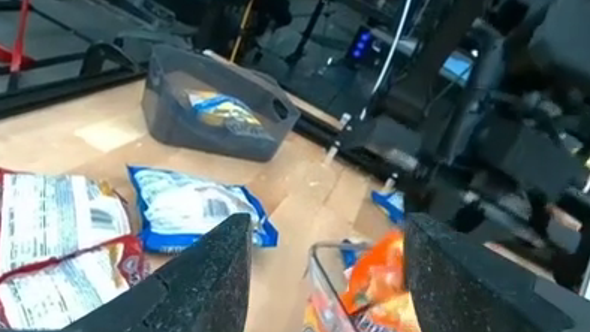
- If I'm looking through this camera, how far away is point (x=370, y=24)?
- About 333.3 cm.
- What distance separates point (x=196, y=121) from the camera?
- About 59.3 cm.
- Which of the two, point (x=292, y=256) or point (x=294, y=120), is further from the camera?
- Point (x=294, y=120).
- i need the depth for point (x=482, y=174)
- About 34.3 cm.
